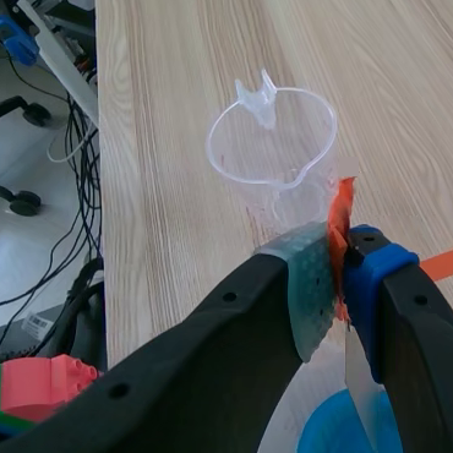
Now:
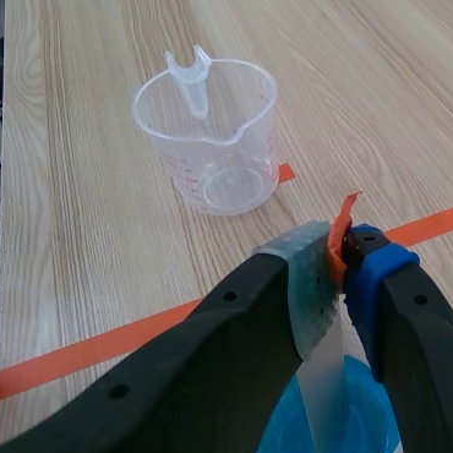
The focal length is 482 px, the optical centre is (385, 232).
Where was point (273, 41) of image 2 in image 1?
[338, 36]
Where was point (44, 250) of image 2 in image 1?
[139, 260]
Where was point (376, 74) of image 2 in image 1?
[439, 74]
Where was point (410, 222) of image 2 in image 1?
out of view
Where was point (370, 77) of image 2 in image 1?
[433, 78]
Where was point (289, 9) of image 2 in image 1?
out of view
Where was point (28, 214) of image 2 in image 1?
[125, 225]
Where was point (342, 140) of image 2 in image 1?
[401, 152]
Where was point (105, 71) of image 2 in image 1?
[183, 74]
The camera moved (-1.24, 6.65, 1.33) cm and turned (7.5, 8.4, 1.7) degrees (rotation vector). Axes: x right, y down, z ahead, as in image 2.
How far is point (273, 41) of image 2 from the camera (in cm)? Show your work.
In image 1: (338, 36)
Lens distortion: small
Without the rotation = (338, 36) rotated by (-7.5, -8.4, -1.7) degrees = (264, 105)
Shift in y = 105 − 41 = 64 px
Pixels from centre = 105 − 232 = -127 px
Depth = (focal length × move down − pixels from centre × move ahead) / shift = (482 × 6.65 − (-127) × 1.33) / 64 = (3205.3 − (-168.91)) / 64 = 3374.21 / 64 = 52.7 cm
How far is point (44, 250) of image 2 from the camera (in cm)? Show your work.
In image 1: (139, 260)
Lens distortion: too large to triangulate
Depth by eye ≈ 34.0 cm
